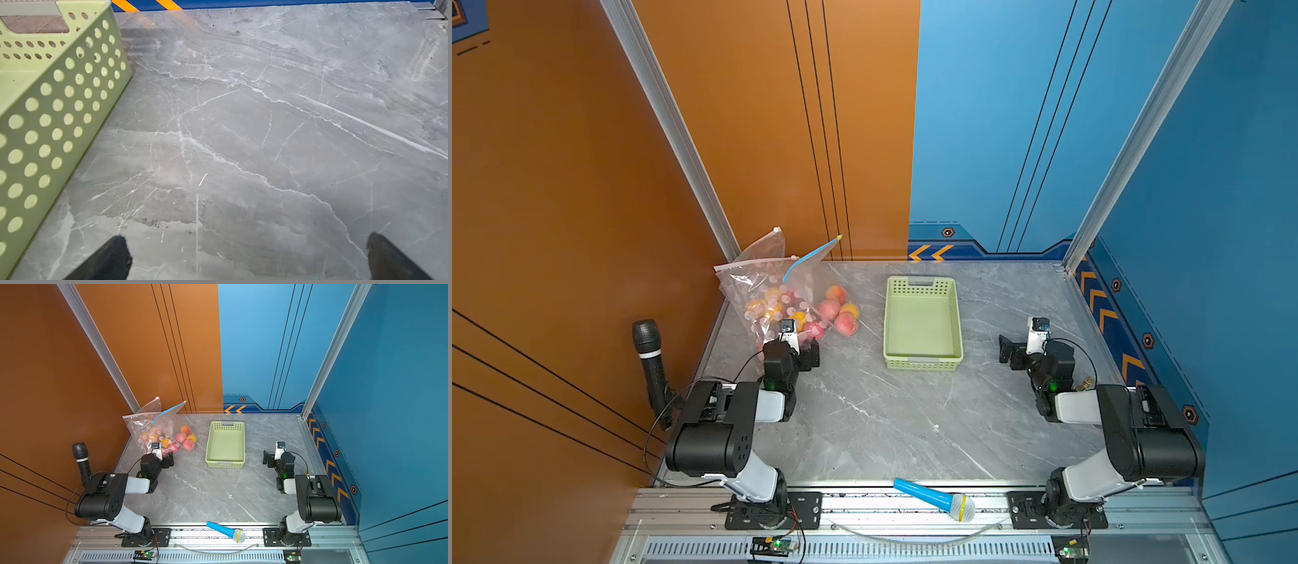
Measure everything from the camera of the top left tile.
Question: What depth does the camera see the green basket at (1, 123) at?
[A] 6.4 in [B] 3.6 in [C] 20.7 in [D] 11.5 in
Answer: A

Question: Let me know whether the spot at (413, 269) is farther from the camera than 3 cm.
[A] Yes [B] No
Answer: A

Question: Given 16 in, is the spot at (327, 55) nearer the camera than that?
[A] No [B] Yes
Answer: B

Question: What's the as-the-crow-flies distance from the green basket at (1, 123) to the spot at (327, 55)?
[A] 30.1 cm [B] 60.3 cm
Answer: A

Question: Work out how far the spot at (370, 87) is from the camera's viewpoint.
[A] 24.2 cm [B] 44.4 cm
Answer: A

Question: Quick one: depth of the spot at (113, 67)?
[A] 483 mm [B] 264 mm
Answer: B

